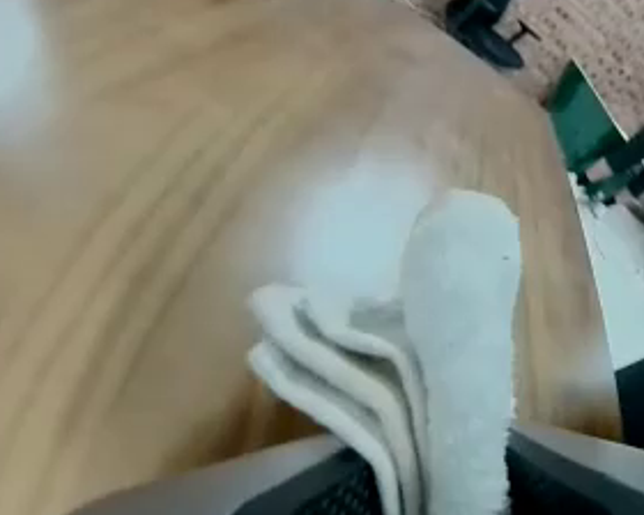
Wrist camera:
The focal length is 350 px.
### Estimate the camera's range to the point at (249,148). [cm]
From where the picture was taken, the point at (249,148) is about 18.2 cm away.

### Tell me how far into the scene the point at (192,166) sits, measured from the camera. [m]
The point at (192,166) sits 0.165 m from the camera.

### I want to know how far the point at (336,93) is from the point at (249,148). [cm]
The straight-line distance between the point at (336,93) and the point at (249,148) is 9.0 cm.

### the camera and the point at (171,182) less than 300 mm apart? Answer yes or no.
Yes.

